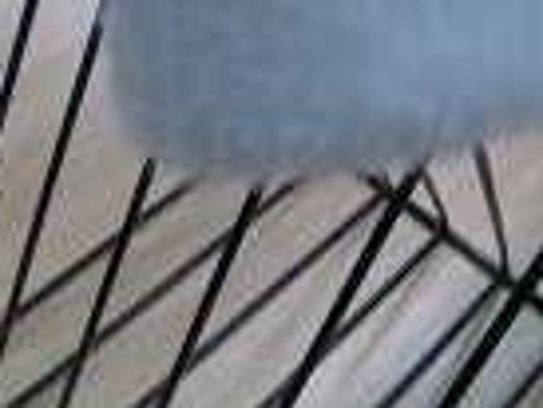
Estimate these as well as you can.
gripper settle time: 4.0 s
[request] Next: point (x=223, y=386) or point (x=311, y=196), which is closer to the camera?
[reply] Point (x=223, y=386).
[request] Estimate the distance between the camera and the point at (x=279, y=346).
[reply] 33.5 cm.
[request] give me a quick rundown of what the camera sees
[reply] A fuzzy grey-blue object fills much of the upper part of the view. Thin black bars run diagonally below and beside it, crossing each other in places. Behind them is a pale surface with a wood-like grain, and the image is fairly blurry.
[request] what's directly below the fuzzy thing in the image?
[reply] Crossing thin black bars
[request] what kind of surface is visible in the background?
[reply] Light, wood-look surface
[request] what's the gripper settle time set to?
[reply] 4.0 s
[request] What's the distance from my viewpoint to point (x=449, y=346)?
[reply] 33.9 cm.
